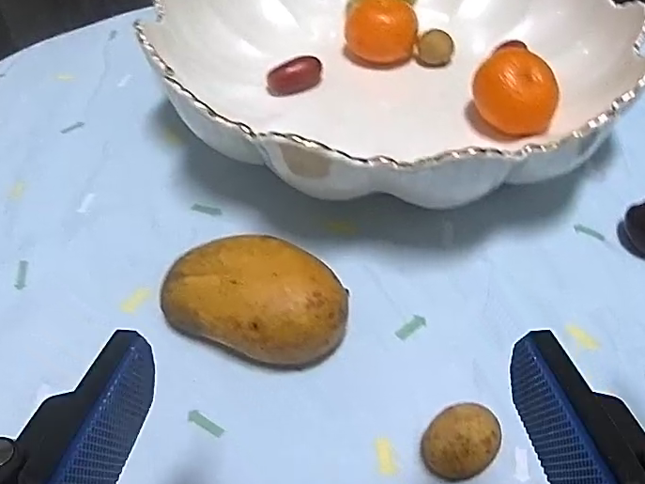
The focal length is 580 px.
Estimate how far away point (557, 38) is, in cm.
34.1
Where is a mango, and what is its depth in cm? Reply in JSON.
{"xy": [255, 300], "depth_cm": 20.1}
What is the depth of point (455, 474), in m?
0.170
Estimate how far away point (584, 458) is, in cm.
7.7
